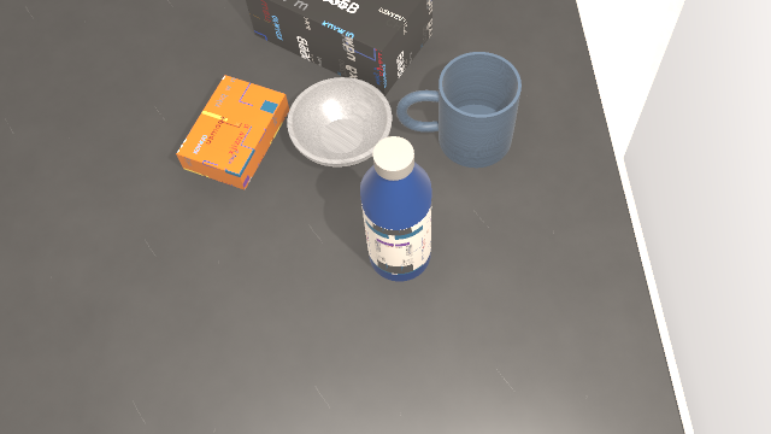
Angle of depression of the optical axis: 61 degrees
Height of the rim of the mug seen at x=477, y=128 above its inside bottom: 7.5 cm
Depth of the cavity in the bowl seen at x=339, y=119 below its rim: 2.8 cm
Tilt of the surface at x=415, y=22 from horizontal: 90 degrees
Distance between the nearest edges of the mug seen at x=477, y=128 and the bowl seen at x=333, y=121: 0.8 cm
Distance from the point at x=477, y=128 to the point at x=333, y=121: 16.1 cm
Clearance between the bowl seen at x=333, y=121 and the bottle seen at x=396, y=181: 6.1 cm
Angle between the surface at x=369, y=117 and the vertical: 54 degrees
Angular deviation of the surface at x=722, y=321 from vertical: 0 degrees
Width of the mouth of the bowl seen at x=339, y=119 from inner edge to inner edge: 9.1 cm
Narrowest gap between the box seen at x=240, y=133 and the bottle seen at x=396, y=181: 13.4 cm
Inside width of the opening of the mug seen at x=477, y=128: 6.7 cm
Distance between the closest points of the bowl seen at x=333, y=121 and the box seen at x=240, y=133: 1.3 cm
